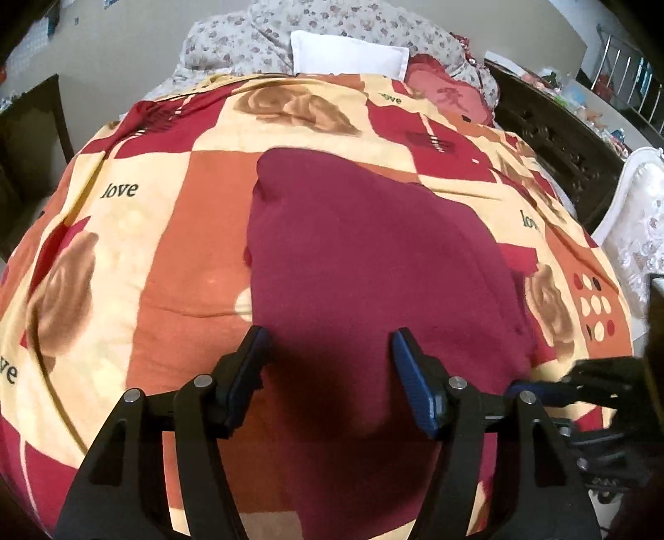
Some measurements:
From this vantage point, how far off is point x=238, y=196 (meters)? I'd say 0.219 meters.
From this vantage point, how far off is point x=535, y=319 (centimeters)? Its depth is about 20.8 centimeters.
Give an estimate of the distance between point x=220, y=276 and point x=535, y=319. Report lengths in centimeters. Roughly 31.3 centimeters.
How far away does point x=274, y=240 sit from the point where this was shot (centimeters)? Close to 16.4 centimeters.
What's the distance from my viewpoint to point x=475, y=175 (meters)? It's about 0.287 meters away.
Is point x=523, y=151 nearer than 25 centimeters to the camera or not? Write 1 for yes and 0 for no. 0
